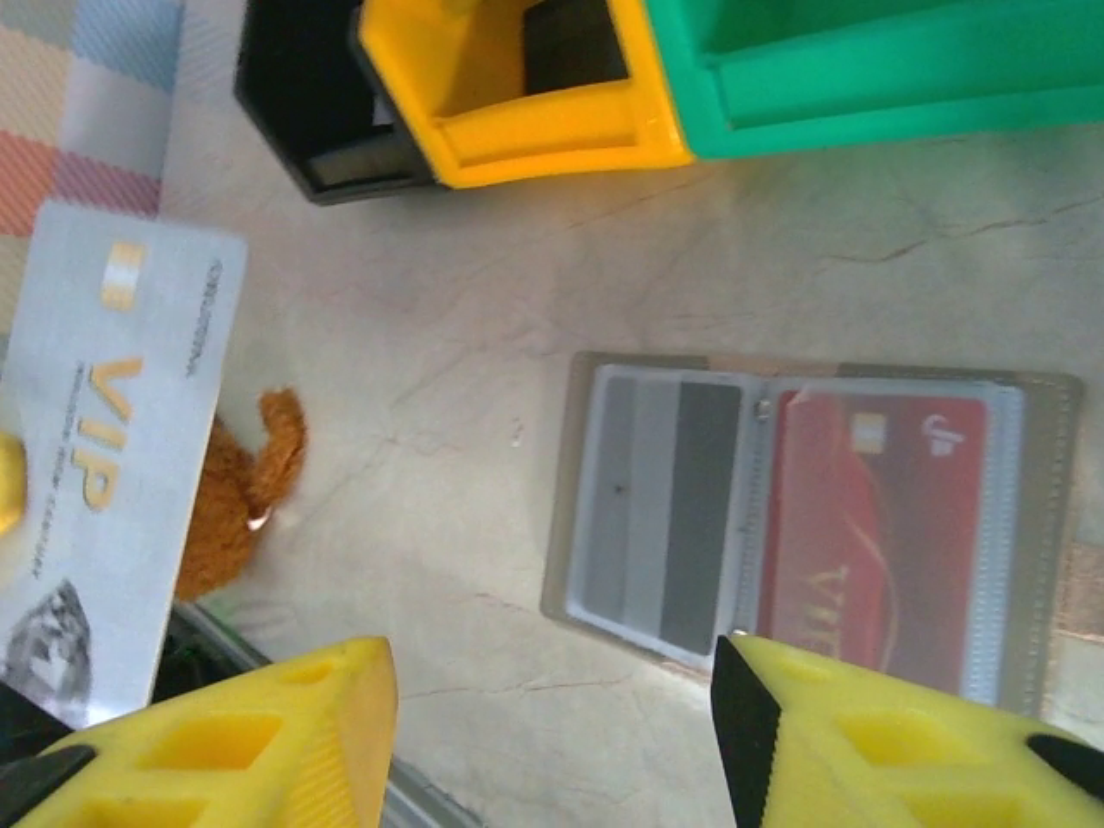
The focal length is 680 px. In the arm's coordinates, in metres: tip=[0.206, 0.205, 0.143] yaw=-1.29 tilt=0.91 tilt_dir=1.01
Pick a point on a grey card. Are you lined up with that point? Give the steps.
Grey card: pixel (664, 501)
Where the gripper would land if lowered straight down: (852, 598)
Gap right in the picture ≈ -0.058 m
Gap up in the picture ≈ 0.030 m
Picture right, in the arm's axes = (cos(yaw), sin(yaw)) = (cos(-1.29), sin(-1.29)) = (0.277, -0.961)
Picture up, in the arm's axes = (-sin(yaw), cos(yaw)) = (0.961, 0.277)
Move = gap right × picture right + gap up × picture up = -0.058 × (0.277, -0.961) + 0.030 × (0.961, 0.277) = (0.013, 0.064) m
Target = tip + move = (0.206, 0.205) + (0.013, 0.064) = (0.219, 0.269) m
Length of the move = √(0.013² + 0.064²) = 0.065 m
Lined up (within 0.02 m)? 0.065 ≥ 0.02, so no
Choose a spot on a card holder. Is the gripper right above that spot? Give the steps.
Card holder: pixel (1053, 518)
Where the gripper would land if lowered straight down: (852, 598)
Gap right in the picture ≈ 0.047 m
Gap up in the picture ≈ 0.021 m
Picture right, in the arm's axes = (cos(yaw), sin(yaw)) = (cos(-1.29), sin(-1.29)) = (0.277, -0.961)
Picture up, in the arm's axes = (-sin(yaw), cos(yaw)) = (0.961, 0.277)
Move = gap right × picture right + gap up × picture up = 0.047 × (0.277, -0.961) + 0.021 × (0.961, 0.277) = (0.033, -0.039) m
Target = tip + move = (0.206, 0.205) + (0.033, -0.039) = (0.239, 0.166) m
Length of the move = √(0.033² + (-0.039)²) = 0.051 m
Lined up (within 0.02 m)? 0.051 ≥ 0.02, so no
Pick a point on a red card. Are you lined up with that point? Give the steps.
Red card: pixel (873, 535)
Where the gripper would land if lowered straight down: (852, 598)
Gap right in the picture ≈ 0.007 m
Gap up in the picture ≈ 0.018 m
Picture right, in the arm's axes = (cos(yaw), sin(yaw)) = (cos(-1.29), sin(-1.29)) = (0.277, -0.961)
Picture up, in the arm's axes = (-sin(yaw), cos(yaw)) = (0.961, 0.277)
Move = gap right × picture right + gap up × picture up = 0.007 × (0.277, -0.961) + 0.018 × (0.961, 0.277) = (0.019, -0.002) m
Target = tip + move = (0.206, 0.205) + (0.019, -0.002) = (0.225, 0.203) m
Length of the move = √(0.019² + (-0.002)²) = 0.019 m
Lined up (within 0.02 m)? 0.019 < 0.02, so yes
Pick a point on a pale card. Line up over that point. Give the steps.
Pale card: pixel (104, 432)
Where the gripper would land if lowered straight down: (852, 598)
Gap right in the picture ≈ -0.065 m
Gap up in the picture ≈ 0.037 m
Picture right, in the arm's axes = (cos(yaw), sin(yaw)) = (cos(-1.29), sin(-1.29)) = (0.277, -0.961)
Picture up, in the arm's axes = (-sin(yaw), cos(yaw)) = (0.961, 0.277)
Move = gap right × picture right + gap up × picture up = -0.065 × (0.277, -0.961) + 0.037 × (0.961, 0.277) = (0.018, 0.073) m
Target = tip + move = (0.206, 0.205) + (0.018, 0.073) = (0.224, 0.278) m
Length of the move = √(0.018² + 0.073²) = 0.075 m
Lined up before moving (within 0.02 m)? 0.075 ≥ 0.02, so no
